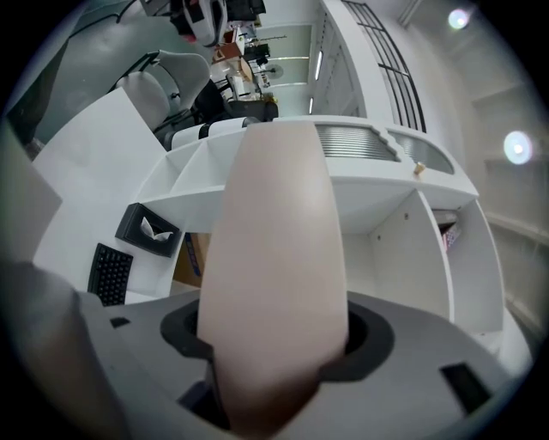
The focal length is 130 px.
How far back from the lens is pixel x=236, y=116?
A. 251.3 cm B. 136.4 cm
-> B
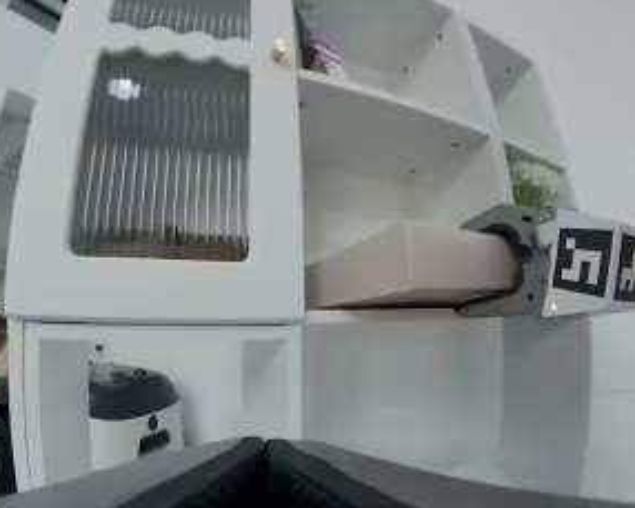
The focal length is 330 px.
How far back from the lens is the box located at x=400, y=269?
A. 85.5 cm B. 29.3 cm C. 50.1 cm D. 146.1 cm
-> B
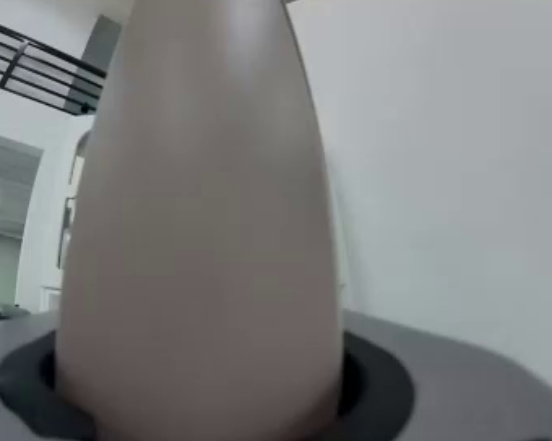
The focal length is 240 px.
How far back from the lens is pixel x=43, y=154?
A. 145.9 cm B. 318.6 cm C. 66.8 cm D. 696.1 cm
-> A
